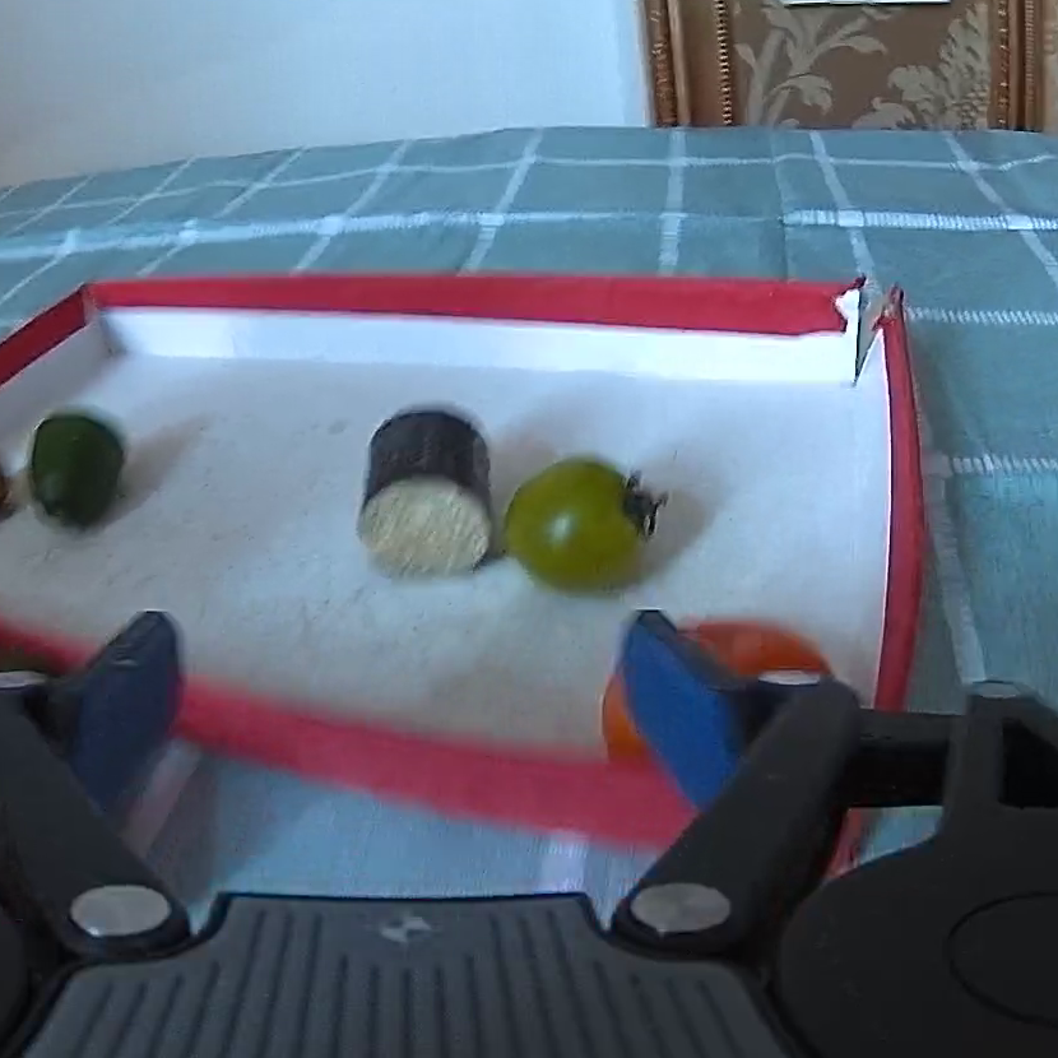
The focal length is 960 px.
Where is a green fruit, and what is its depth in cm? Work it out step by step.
Pixel: (578, 521)
Edge pixels: (510, 502), (644, 547)
Size in pixels = √((644 − 510)² + (547 − 502)²) = 141 px
Actual size ≈ 3.4 cm
Distance = focal length × actual size ÷ size in pixels = 960 × 3.4 ÷ 141 = 23.1 cm
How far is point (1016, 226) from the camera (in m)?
0.388
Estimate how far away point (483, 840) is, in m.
0.177
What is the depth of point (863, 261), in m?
0.379
